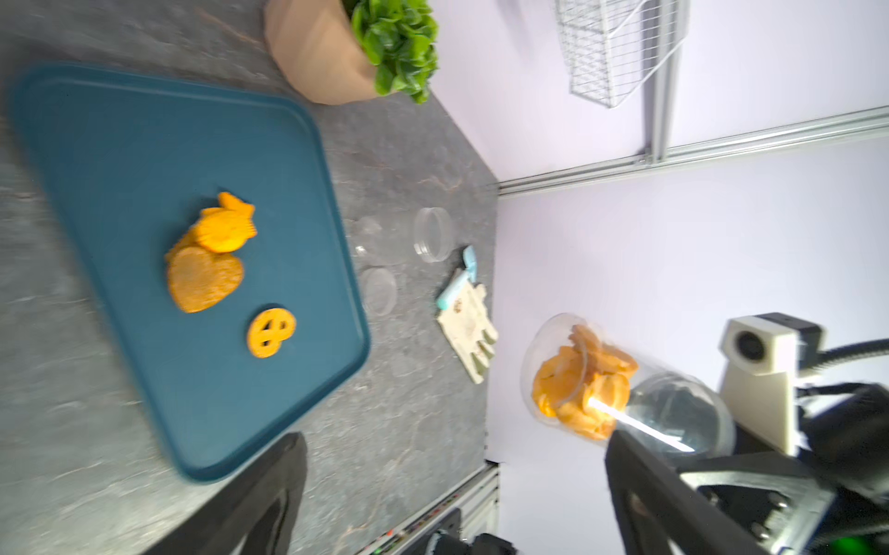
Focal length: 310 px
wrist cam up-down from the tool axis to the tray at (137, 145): up by 63 mm
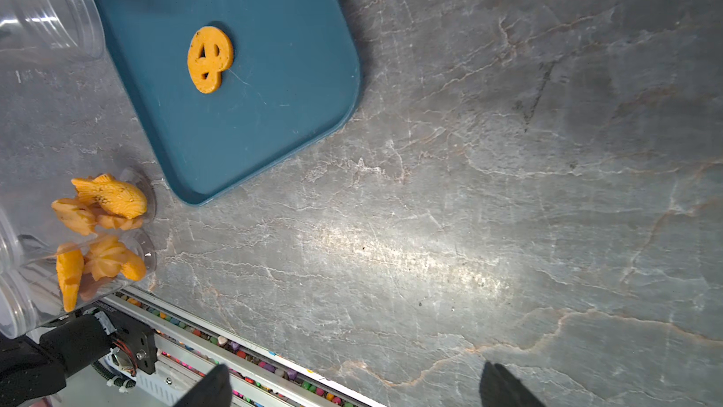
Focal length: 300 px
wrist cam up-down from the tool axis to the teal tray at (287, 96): up by 63 mm
